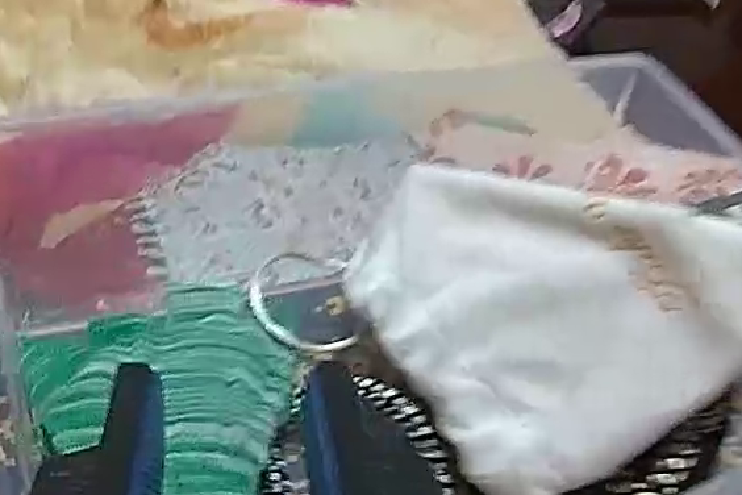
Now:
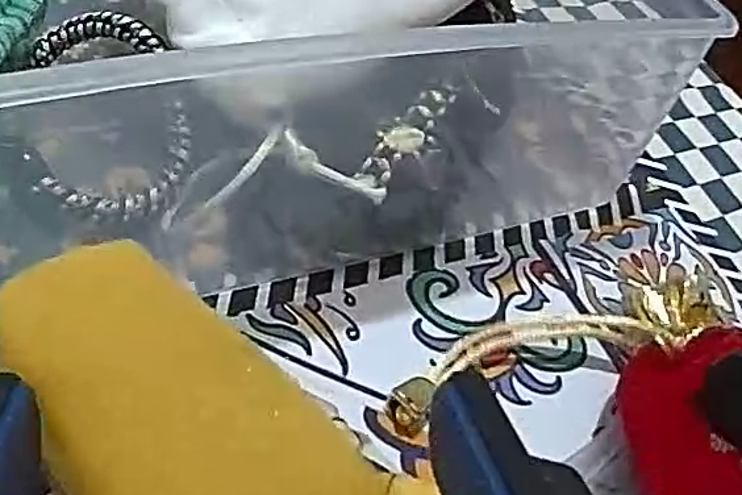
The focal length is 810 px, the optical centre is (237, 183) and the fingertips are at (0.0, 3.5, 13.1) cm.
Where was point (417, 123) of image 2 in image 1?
[659, 489]
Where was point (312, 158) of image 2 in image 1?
out of view
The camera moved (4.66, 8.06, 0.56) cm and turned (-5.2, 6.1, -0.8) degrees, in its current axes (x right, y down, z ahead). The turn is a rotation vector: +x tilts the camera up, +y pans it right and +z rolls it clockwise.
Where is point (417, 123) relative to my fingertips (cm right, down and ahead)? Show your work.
Match in image 1: (659, 489)
Lens distortion: too large to triangulate
Depth ~ 16.6 cm
Right of the camera = (x - centre x) * depth / focal length = (417 - 237) * 16.6 / 810 = 3.7 cm
Down from the camera = (y - centre y) * depth / focal length = (123 - 183) * 16.6 / 810 = -1.2 cm
Offset = (right, down, depth) - fingertips = (3.7, -1.2, 16.6) - (0.0, 3.5, 13.1) = (3.7, -4.7, 3.5) cm
Between the fingers? no
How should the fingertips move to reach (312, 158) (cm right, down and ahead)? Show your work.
Match in image 1: out of view, so can't triangulate
Depth ~ 16.2 cm
Right of the camera = (x - centre x) * depth / focal length = (312 - 237) * 16.2 / 810 = 1.5 cm
Down from the camera = (y - centre y) * depth / focal length = (158 - 183) * 16.2 / 810 = -0.5 cm
Offset = (right, down, depth) - fingertips = (1.5, -0.5, 16.2) - (0.0, 3.5, 13.1) = (1.5, -4.0, 3.1) cm
Between the fingers? no
